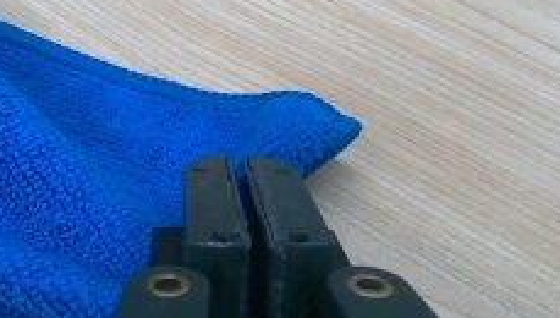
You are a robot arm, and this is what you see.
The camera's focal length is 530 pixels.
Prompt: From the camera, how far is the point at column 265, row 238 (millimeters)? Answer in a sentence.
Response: Seen from the camera, the point at column 265, row 238 lies at a depth of 78 mm.

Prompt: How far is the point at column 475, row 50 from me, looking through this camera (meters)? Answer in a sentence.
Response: In camera coordinates, the point at column 475, row 50 has a depth of 0.167 m.

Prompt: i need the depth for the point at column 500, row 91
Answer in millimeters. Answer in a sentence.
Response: The depth of the point at column 500, row 91 is 160 mm.

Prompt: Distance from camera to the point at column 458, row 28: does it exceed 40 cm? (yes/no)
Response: No

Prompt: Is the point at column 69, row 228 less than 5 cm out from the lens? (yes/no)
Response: No

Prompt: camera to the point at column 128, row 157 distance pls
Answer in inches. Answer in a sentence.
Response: In camera coordinates, the point at column 128, row 157 has a depth of 4.6 in.

